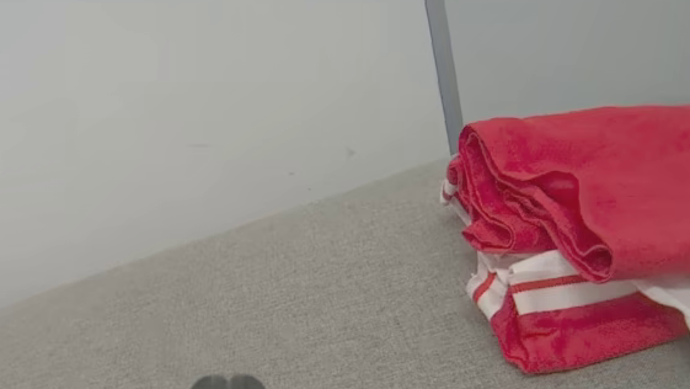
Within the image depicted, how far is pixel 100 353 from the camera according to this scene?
330 millimetres

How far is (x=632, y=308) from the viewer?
0.855ft

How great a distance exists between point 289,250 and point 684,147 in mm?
209

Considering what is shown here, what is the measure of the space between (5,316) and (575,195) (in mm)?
398

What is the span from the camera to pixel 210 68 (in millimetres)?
632

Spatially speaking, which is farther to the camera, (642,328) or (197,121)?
(197,121)

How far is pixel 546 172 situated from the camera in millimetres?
299

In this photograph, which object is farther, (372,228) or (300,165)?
(300,165)

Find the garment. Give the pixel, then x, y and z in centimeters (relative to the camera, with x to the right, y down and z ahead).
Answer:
[689,213], at (13.1, 0.9, 26.5)

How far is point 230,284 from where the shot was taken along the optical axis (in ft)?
1.212

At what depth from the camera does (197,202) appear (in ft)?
2.211

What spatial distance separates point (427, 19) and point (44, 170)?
41.8 centimetres

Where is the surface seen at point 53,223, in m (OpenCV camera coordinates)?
(-0.327, 0.025, 0.650)

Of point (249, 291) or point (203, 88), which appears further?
point (203, 88)

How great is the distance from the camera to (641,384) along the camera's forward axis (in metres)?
0.237

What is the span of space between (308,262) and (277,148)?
0.319 metres

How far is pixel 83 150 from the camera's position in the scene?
63.2 cm

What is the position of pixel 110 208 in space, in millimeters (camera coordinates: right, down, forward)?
(-261, 10, 658)
